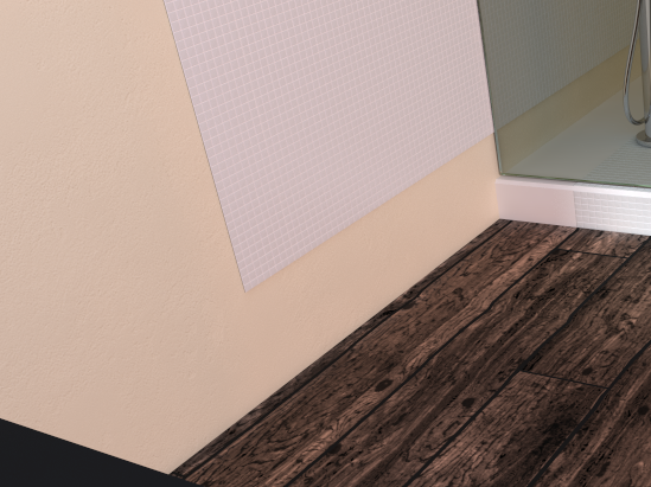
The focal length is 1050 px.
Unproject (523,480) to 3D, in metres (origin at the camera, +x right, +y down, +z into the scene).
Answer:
(0.36, 0.44, 1.90)

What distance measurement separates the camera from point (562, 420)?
6.74ft

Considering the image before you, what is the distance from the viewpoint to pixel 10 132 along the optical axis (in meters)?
1.74

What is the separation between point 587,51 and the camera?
265cm

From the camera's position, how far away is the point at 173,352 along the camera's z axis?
2.10m

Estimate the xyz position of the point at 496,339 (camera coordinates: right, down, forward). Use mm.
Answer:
(393, 221, 2396)

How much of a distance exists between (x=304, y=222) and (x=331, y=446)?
1.68 ft

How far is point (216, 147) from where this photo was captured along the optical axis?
6.90 feet

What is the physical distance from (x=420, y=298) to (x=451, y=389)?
461mm

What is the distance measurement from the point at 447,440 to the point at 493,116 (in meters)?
1.16

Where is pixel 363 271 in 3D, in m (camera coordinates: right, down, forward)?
(0.09, 0.07, 2.55)

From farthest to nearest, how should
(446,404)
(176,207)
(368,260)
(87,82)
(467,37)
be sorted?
(467,37) > (368,260) > (446,404) > (176,207) > (87,82)

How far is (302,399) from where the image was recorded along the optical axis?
2306 millimetres

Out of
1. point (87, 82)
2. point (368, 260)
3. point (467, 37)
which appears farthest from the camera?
point (467, 37)

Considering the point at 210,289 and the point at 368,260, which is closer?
the point at 210,289

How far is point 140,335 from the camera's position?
2.02 metres

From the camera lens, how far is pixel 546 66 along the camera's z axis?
2748mm

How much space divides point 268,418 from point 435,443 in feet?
1.29

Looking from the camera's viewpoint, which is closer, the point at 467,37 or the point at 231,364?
the point at 231,364

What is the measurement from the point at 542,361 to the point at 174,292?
2.65ft

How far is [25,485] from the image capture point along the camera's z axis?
0.74 meters

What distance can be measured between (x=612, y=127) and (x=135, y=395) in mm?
1429

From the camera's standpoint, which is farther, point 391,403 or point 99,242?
point 391,403
